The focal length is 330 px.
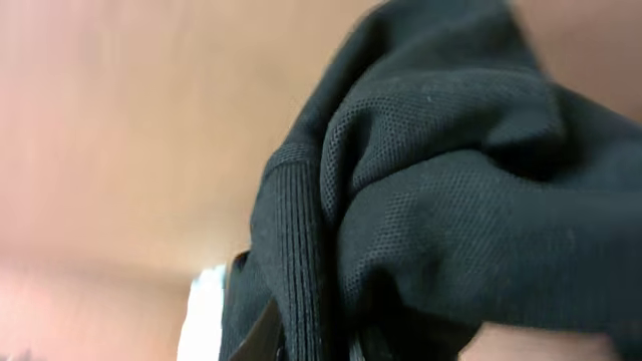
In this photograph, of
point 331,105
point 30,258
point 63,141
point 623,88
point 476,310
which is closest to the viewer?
point 476,310

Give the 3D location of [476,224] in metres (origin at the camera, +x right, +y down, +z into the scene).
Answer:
(0.040, 0.011, 0.082)

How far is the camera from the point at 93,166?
1.340 feet

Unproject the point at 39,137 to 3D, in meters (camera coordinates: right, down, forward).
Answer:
(-0.313, -0.046, 0.362)

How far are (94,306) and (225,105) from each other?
0.854 metres

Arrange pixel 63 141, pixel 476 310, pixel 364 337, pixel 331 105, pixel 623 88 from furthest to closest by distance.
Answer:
1. pixel 63 141
2. pixel 623 88
3. pixel 331 105
4. pixel 476 310
5. pixel 364 337

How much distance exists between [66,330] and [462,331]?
3.448 ft

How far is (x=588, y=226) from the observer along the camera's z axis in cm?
8.2

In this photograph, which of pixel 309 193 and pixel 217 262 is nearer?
pixel 309 193

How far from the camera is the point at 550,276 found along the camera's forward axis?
0.081 m

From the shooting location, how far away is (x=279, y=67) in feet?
0.943

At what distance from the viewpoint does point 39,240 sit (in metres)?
0.610

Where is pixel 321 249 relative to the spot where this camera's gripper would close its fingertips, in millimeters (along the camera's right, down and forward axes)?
(1, -17, -10)

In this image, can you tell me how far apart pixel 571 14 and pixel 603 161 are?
21.1 centimetres

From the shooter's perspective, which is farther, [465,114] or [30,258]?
[30,258]

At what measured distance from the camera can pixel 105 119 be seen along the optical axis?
33.8cm

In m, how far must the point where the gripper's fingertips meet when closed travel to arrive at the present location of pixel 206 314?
0.873

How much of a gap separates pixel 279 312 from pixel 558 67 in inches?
12.86

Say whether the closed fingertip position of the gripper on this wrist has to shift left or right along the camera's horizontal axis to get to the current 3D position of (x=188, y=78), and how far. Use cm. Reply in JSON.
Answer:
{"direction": "left", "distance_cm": 11.9}

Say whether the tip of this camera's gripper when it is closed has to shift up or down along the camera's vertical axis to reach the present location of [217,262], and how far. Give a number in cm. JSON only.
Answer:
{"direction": "down", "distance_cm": 15.3}

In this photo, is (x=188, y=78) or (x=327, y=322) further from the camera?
(x=188, y=78)

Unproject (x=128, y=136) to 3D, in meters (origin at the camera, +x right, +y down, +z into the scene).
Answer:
(-0.211, -0.047, 0.361)

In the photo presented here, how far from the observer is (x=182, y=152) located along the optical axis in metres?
0.387

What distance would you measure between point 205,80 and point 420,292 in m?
0.277

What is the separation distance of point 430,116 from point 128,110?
329 millimetres

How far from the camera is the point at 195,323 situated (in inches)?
34.52

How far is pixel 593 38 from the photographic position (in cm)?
25.8
